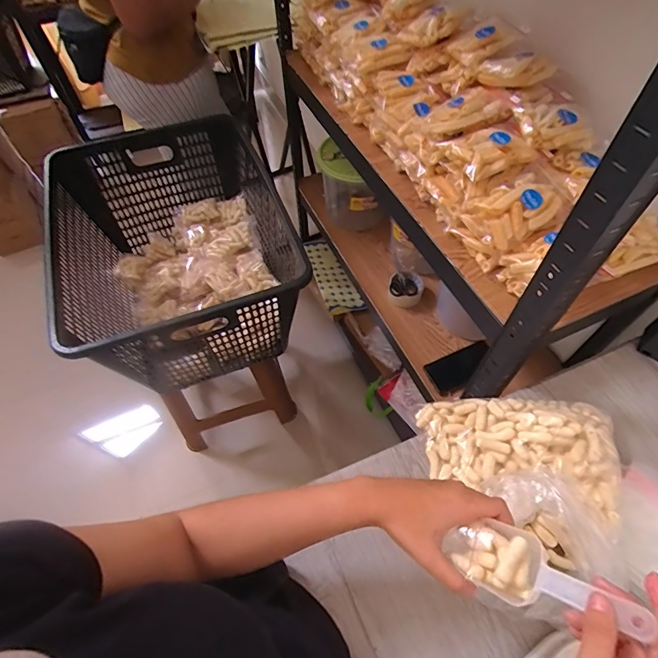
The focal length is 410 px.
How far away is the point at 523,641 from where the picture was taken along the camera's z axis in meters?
0.438

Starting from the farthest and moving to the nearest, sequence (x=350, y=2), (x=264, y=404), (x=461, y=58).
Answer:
(x=264, y=404) > (x=350, y=2) > (x=461, y=58)

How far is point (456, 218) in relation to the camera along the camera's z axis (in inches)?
24.77

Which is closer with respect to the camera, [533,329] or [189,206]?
[533,329]

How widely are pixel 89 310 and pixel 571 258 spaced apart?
2.671ft

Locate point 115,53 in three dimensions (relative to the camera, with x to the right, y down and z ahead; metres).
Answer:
(-0.513, -0.661, 0.983)

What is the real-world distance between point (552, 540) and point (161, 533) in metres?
0.433

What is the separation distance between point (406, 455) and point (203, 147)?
90.9 centimetres

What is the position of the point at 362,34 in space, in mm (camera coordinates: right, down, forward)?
(66, -579, 804)

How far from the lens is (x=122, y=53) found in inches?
39.03

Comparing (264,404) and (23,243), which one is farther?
(23,243)

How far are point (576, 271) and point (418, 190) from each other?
35.1 cm

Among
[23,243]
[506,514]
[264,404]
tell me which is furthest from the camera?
[23,243]

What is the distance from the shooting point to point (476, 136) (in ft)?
1.957

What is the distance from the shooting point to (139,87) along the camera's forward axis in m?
1.033

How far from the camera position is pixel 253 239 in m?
1.022

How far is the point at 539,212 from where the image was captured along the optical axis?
557 millimetres

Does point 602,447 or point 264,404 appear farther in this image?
point 264,404

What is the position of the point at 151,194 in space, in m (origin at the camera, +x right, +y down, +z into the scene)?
(-0.462, -0.350, 1.063)

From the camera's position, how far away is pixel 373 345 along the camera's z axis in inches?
50.81

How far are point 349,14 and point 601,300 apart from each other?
755 mm

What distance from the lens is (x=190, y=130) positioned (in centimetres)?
97.9

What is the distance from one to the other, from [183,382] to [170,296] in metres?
0.238
